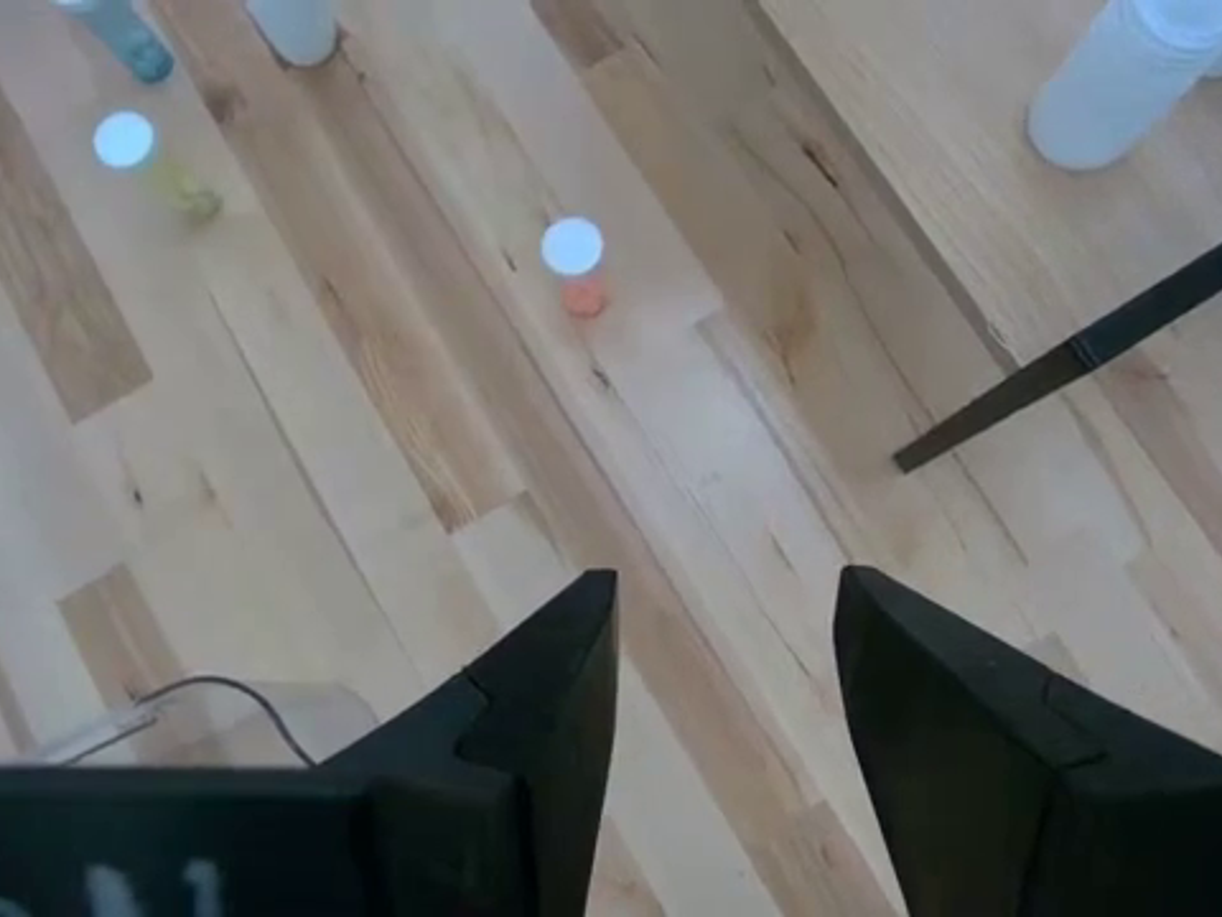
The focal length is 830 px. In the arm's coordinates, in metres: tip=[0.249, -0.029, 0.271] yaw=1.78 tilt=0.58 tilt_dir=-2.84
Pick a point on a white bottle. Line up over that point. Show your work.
White bottle: at (1154, 42)
Spot straight below the gripper: (706, 636)
Gap right in the picture ≈ 0.114 m
Gap up in the picture ≈ 0.147 m
Picture right, in the arm's axes = (cos(yaw), sin(yaw)) = (cos(1.78), sin(1.78)) = (-0.208, 0.978)
Picture up, in the arm's axes = (-sin(yaw), cos(yaw)) = (-0.978, -0.208)
Move = gap right × picture right + gap up × picture up = 0.114 × (-0.208, 0.978) + 0.147 × (-0.978, -0.208) = (-0.167, 0.081) m
New position = tip + move = (0.249, -0.029) + (-0.167, 0.081) = (0.082, 0.052) m
Distance to move = √((-0.167)² + 0.081²) = 0.186 m
Lined up before moving (within 0.02 m)? 0.186 ≥ 0.02, so no
